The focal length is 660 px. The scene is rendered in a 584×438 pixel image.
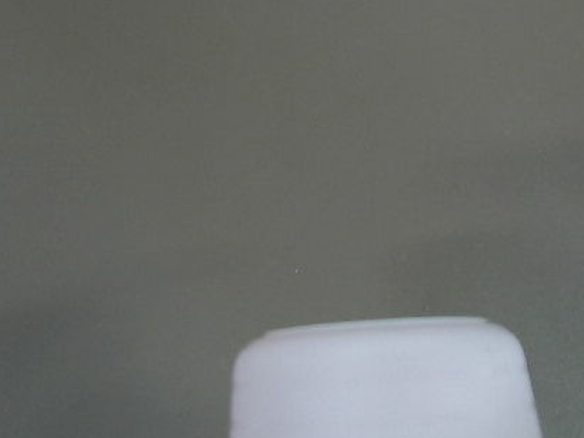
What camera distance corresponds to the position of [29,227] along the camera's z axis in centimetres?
29.7

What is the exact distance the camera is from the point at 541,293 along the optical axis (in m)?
0.32

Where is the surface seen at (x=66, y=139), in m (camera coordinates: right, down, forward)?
(-0.103, -0.037, 0.309)

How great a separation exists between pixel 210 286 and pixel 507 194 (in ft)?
0.51

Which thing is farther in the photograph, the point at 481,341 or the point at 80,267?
the point at 80,267

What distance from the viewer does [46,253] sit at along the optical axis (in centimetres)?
29.6

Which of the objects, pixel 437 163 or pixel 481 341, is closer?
pixel 481 341

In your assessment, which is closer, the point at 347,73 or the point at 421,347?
the point at 421,347

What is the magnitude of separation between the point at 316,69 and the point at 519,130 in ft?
0.36

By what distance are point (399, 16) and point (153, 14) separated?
0.419 ft

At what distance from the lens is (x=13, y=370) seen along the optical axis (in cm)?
28.3

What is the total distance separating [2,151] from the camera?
30.4 cm

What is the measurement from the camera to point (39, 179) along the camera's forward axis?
303 mm

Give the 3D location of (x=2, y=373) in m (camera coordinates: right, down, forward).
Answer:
(-0.119, 0.063, 0.282)

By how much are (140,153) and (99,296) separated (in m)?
0.07

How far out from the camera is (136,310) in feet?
0.96

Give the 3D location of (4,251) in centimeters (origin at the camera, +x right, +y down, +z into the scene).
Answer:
(-12.3, 1.4, 29.4)

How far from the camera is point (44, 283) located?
0.961 ft

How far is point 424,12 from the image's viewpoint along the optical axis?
1.143ft

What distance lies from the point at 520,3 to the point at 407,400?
0.31m

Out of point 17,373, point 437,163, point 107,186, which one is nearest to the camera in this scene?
point 17,373

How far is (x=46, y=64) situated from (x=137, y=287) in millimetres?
115

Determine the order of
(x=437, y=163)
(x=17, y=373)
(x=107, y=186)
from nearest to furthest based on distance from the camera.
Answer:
1. (x=17, y=373)
2. (x=107, y=186)
3. (x=437, y=163)
